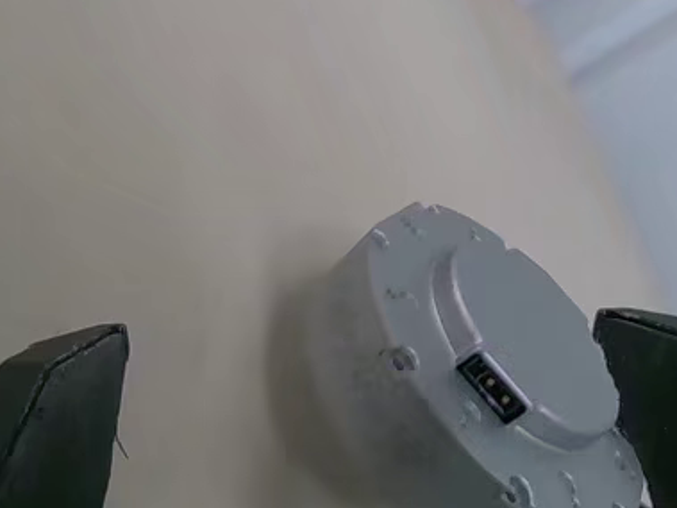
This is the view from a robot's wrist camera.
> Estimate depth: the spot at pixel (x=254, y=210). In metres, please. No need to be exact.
0.20 m.
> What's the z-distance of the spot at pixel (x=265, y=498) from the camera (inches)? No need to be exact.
6 in.
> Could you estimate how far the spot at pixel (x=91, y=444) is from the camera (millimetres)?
85 mm.
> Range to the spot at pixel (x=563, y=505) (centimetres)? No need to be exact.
15 cm.
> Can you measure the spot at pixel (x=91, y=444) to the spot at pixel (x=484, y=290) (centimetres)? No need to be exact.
10 cm.
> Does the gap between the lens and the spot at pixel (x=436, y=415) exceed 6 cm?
Yes.
